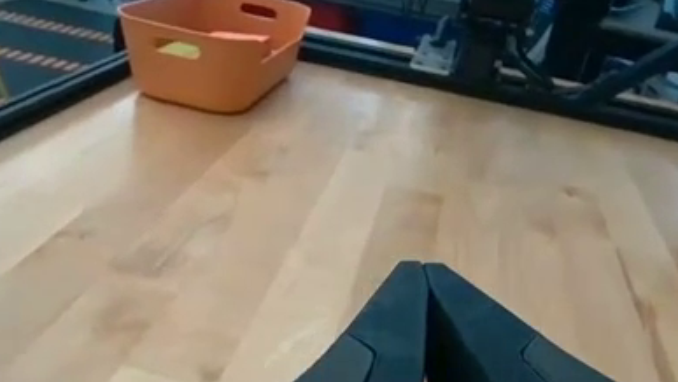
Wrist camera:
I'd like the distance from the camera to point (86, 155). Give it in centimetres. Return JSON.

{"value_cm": 45.5}

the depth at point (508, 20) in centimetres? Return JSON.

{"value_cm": 66.2}

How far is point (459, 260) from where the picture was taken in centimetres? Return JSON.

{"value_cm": 39.2}

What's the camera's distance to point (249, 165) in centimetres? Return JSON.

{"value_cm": 47.6}

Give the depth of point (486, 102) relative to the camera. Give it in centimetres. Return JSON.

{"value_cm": 69.5}

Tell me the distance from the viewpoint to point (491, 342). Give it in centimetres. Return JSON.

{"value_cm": 7.2}

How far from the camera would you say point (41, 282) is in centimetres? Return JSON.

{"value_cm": 32.2}

